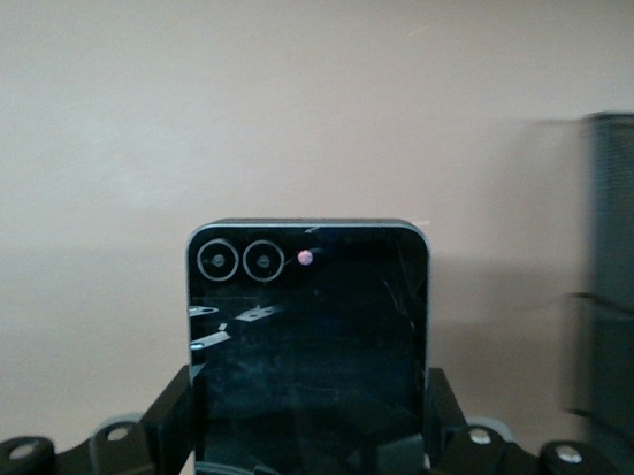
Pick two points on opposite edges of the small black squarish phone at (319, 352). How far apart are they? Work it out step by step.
Actual size ~ 7.2 cm
Opposite edges: (190, 352), (426, 352)
Apparent size = 426 - 190 = 236 px
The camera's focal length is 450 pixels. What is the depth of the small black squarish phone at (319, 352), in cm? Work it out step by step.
Depth = focal length * actual size / apparent size = 450 * 7.2 / 236 = 13.7 cm
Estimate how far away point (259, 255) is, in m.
0.132
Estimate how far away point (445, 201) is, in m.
0.324
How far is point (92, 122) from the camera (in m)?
0.304
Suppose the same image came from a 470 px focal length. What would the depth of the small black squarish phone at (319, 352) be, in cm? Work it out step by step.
Depth = focal length * actual size / apparent size = 470 * 7.2 / 236 = 14.3 cm
